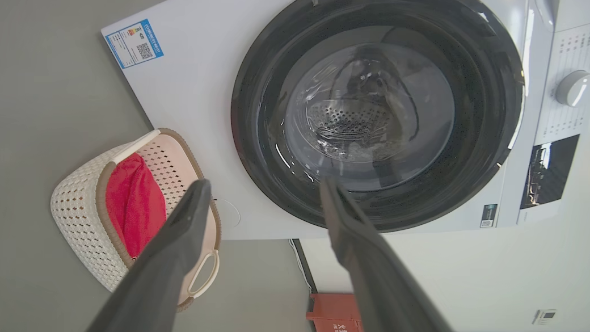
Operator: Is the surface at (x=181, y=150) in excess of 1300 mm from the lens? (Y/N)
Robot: N
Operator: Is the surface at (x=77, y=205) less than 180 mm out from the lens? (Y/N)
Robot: N
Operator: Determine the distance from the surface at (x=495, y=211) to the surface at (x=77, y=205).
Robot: 825 mm
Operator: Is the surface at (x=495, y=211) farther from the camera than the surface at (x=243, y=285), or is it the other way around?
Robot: The surface at (x=243, y=285)
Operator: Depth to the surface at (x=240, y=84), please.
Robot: 531 mm
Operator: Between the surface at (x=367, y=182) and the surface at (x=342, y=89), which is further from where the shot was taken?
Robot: The surface at (x=367, y=182)
